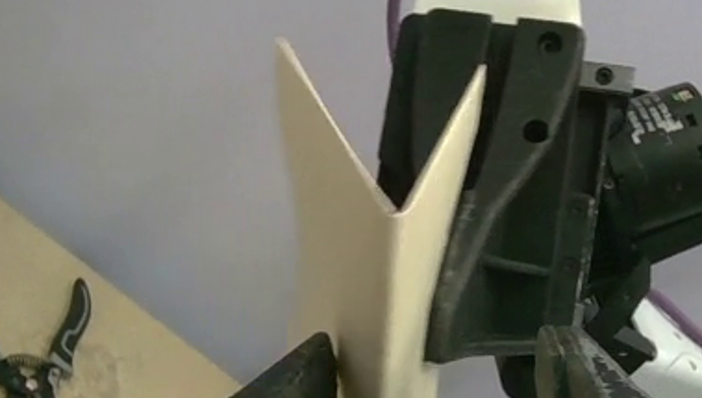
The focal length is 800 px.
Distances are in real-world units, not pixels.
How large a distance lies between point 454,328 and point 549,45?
109 millimetres

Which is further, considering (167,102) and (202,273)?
(202,273)

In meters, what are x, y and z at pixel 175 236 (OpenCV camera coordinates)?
(-0.161, 0.035, 0.789)

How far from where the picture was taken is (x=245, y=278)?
79.8 centimetres

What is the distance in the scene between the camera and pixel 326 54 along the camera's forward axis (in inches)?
27.24

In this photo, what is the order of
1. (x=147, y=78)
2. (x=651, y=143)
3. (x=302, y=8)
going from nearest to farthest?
1. (x=651, y=143)
2. (x=302, y=8)
3. (x=147, y=78)

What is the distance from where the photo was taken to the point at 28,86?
0.75 metres

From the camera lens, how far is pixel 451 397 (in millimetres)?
833

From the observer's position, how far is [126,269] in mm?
811

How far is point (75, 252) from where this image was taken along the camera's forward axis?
2.650 ft

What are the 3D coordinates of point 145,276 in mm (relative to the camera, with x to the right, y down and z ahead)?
(-193, 75, 811)

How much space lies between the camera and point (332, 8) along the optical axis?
0.68 m

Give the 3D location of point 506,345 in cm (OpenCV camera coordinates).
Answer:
(4.5, 4.2, 22.5)

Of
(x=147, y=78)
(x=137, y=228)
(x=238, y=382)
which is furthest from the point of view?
(x=238, y=382)

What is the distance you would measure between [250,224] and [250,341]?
13.2cm

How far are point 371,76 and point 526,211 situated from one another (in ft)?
1.56

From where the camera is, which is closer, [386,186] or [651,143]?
[386,186]

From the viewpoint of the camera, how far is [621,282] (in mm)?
358

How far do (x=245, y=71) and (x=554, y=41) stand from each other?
49.5 cm

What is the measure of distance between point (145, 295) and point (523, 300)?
64.4cm

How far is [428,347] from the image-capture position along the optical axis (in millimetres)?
174

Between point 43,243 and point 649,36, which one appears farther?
point 43,243

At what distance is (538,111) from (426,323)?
8.3cm
